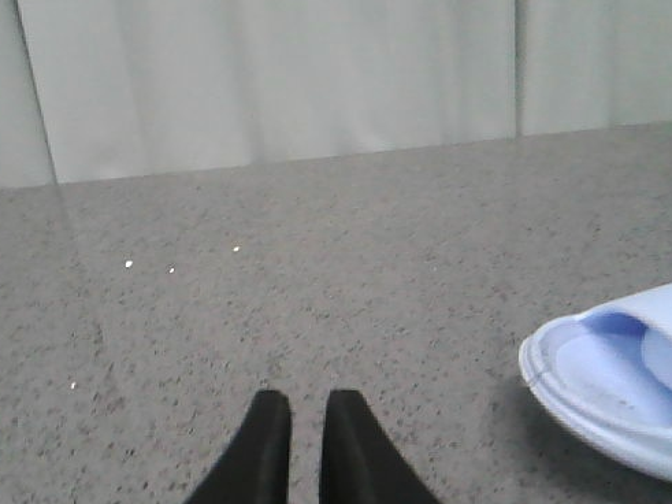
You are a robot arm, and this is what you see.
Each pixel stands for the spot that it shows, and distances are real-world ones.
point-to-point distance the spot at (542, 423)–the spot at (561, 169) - 0.330 m
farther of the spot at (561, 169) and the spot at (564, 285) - the spot at (561, 169)
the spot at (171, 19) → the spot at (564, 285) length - 0.392 m
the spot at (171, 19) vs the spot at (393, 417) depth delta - 0.276 m
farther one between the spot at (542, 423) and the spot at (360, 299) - the spot at (360, 299)
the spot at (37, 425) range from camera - 0.305 m
